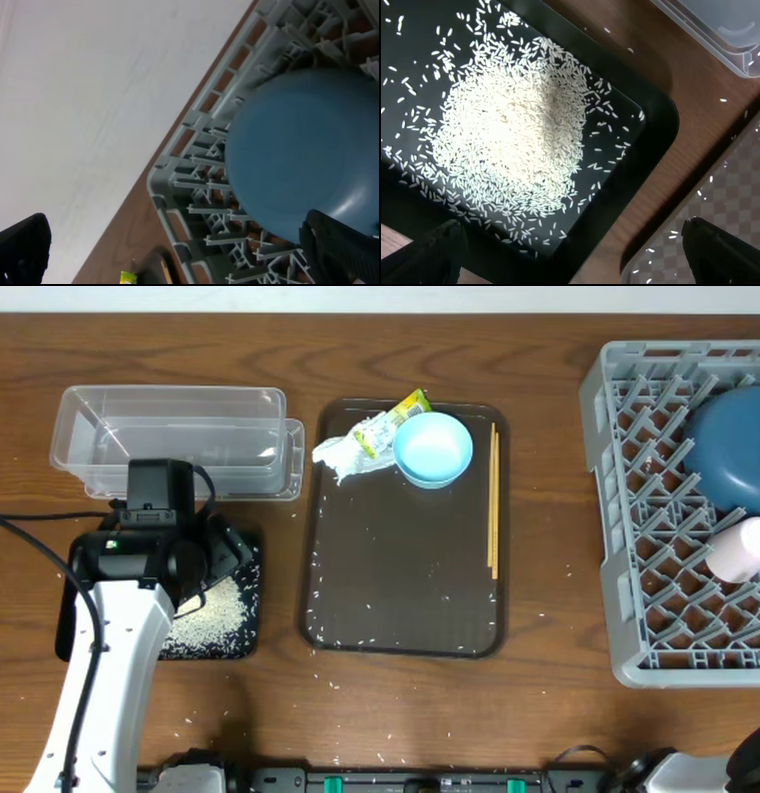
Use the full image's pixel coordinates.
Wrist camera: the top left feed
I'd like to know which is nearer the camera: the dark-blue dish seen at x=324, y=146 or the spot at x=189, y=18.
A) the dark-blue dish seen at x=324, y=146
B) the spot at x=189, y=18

A)

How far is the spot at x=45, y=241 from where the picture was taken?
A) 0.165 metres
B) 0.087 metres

B)

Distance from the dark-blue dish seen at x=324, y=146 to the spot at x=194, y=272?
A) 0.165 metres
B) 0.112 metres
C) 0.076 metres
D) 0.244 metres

D)

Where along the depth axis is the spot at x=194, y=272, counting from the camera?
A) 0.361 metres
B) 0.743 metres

A)

